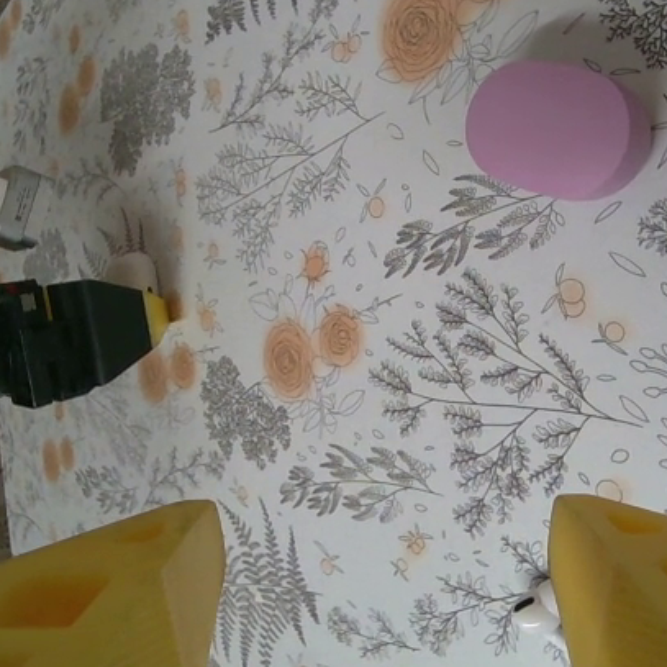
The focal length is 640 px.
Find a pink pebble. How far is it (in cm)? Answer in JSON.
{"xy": [558, 128], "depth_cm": 19.7}
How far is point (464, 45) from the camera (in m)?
0.251
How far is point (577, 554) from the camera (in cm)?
8.2
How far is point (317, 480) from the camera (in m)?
0.320
